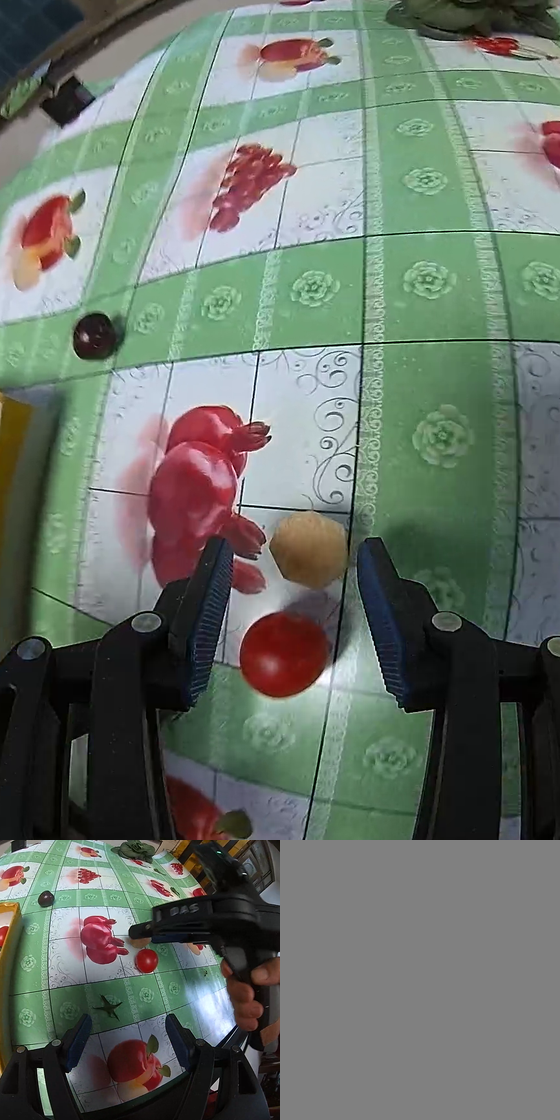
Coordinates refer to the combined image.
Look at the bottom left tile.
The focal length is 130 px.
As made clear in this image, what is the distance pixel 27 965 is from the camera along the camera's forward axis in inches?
4.67

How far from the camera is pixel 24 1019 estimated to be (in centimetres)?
9.9

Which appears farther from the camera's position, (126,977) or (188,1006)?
(188,1006)

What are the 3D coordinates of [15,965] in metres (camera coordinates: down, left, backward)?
(-0.019, 0.154, -0.110)

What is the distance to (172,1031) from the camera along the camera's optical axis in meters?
0.10

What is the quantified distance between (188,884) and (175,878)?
6.2cm

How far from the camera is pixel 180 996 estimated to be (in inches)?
7.91

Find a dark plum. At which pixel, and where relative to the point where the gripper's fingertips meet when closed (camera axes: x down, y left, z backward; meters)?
(46, 898), offset (-0.166, 0.132, -0.011)

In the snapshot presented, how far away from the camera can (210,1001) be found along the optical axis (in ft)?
0.77

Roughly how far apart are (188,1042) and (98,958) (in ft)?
0.46

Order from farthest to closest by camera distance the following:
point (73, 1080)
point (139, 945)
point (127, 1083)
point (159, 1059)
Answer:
point (139, 945) > point (159, 1059) > point (127, 1083) > point (73, 1080)

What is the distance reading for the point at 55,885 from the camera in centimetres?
17.5

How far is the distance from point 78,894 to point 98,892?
0.04 meters

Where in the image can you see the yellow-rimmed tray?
(16, 911)

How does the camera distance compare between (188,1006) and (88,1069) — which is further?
(188,1006)

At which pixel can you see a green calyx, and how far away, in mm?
(109, 1007), 148 mm

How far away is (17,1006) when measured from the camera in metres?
0.10

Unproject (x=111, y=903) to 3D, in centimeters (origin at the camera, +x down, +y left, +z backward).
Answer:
(-14.1, 5.0, -21.1)

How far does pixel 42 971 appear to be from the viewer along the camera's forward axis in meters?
0.13

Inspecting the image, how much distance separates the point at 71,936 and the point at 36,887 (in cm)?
17.2
